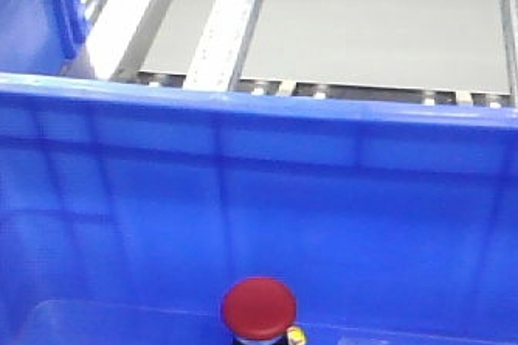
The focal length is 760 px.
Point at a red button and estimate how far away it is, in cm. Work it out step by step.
Location: (259, 303)
Edges: (222, 308), (295, 308)
Span in the image = 295 − 222 = 73 px
Physical span ≈ 3.6 cm
Depth = focal length × physical span / span in the image = 760 × 3.6 / 73 = 37.5 cm
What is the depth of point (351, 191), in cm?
37.5
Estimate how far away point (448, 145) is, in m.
0.35
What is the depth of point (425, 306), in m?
0.43
